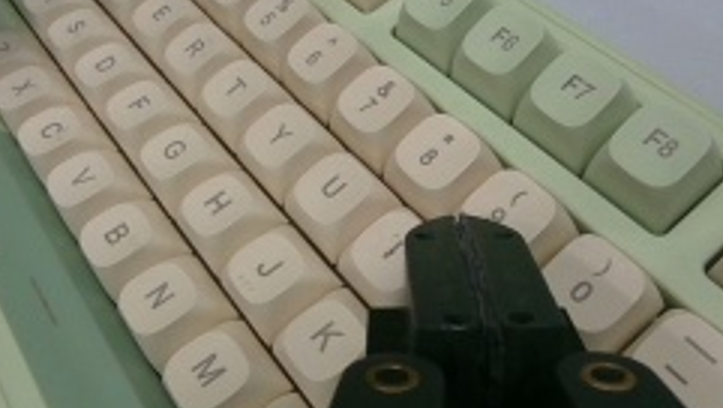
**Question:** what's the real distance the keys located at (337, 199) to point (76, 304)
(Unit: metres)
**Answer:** 0.054

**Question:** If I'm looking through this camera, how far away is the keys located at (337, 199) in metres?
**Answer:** 0.125

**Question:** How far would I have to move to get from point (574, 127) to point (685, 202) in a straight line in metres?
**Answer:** 0.023

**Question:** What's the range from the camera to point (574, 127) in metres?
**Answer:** 0.117

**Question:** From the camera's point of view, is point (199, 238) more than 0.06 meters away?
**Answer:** Yes.

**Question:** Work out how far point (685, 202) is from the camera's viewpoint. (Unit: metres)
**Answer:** 0.110

